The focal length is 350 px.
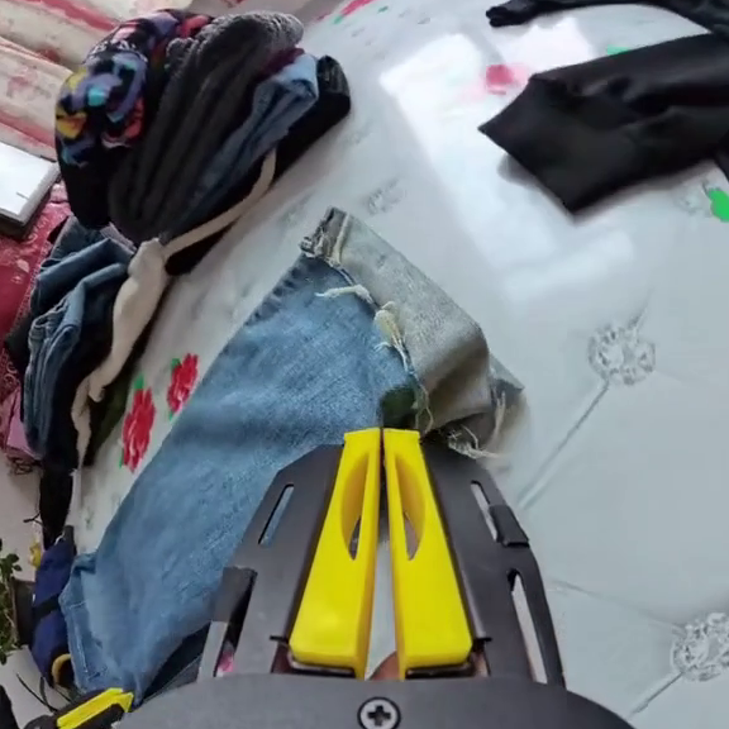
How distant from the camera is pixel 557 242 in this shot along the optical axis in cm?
22.7

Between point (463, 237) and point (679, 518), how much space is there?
243 mm

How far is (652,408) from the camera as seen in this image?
0.157 meters

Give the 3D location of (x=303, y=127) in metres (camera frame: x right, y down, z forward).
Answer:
(-0.091, -0.370, 0.492)

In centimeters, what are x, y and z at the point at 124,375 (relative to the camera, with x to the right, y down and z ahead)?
(-51.4, 0.1, 66.7)

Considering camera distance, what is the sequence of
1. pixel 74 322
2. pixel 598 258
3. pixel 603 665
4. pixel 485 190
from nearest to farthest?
1. pixel 603 665
2. pixel 598 258
3. pixel 485 190
4. pixel 74 322

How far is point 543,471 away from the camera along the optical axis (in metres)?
0.178

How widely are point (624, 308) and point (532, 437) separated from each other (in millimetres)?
100

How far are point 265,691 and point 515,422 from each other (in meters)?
0.194

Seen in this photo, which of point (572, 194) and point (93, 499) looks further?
point (93, 499)

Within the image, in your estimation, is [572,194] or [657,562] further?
[572,194]

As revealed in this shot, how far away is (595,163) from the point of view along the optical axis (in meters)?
0.215

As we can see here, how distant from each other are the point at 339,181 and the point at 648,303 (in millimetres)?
365

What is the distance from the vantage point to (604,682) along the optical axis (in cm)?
10.9

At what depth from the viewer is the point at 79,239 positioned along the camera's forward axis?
2.473 ft

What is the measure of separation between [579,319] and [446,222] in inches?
5.68

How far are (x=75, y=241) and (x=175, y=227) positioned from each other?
473mm

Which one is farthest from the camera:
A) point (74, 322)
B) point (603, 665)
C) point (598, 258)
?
point (74, 322)

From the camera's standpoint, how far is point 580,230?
0.721ft

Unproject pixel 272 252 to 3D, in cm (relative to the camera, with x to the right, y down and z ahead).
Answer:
(-11.8, -14.9, 45.2)

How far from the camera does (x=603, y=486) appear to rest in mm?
157

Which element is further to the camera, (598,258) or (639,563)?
(598,258)

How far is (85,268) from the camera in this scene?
67.3 cm
